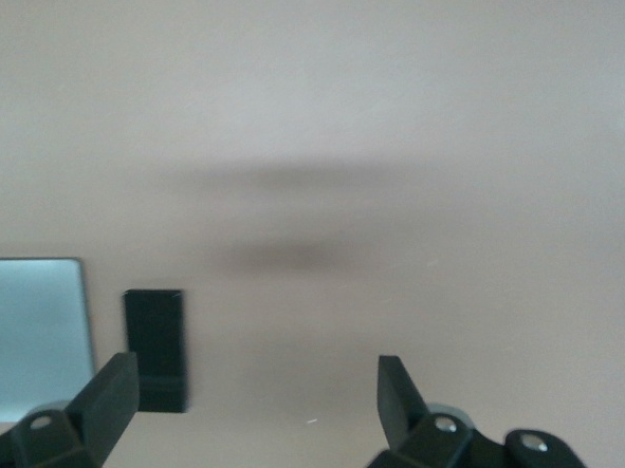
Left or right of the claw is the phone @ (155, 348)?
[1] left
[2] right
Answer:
[1]
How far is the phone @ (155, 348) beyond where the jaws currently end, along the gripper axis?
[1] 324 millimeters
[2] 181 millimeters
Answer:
[1]
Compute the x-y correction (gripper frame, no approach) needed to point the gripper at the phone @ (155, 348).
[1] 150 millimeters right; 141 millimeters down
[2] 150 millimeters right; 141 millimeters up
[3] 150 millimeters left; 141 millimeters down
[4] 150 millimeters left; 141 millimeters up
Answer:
[3]
